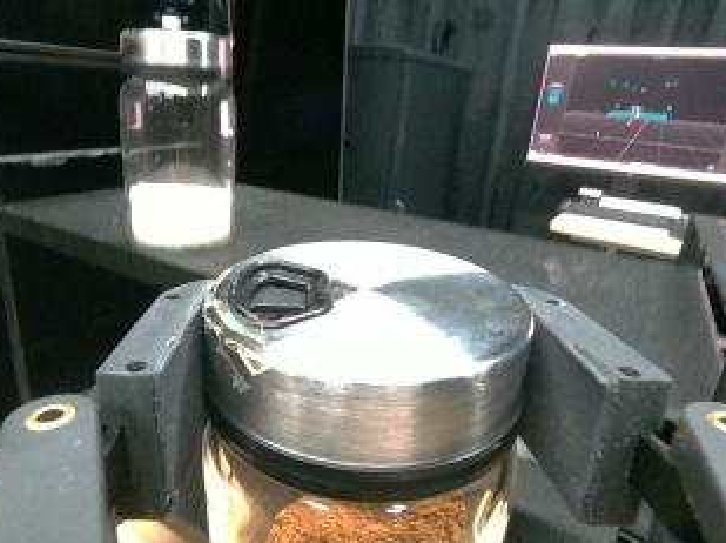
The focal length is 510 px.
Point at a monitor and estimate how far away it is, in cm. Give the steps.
Pixel: (654, 111)
Edge pixels: (659, 178), (669, 47)
Span in pixels = √((669 − 659)² + (178 − 47)²) = 131 px
Real span ≈ 44.3 cm
Depth = focal length × real span ÷ span in pixels = 510 × 44.3 ÷ 131 = 172.5 cm
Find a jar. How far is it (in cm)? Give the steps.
Pixel: (175, 95)
Edge pixels: (177, 31), (177, 247)
Span in pixels = 247 − 31 = 216 px
Real span ≈ 10.3 cm
Depth = focal length × real span ÷ span in pixels = 510 × 10.3 ÷ 216 = 24.3 cm
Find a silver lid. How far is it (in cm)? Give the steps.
Pixel: (151, 48)
Edge pixels: (120, 44), (232, 54)
Span in pixels = √((232 − 120)² + (54 − 44)²) = 112 px
Real span ≈ 5.4 cm
Depth = focal length × real span ÷ span in pixels = 510 × 5.4 ÷ 112 = 24.6 cm
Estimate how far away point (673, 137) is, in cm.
178.5
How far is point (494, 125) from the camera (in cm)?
232.2
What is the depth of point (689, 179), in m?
1.78
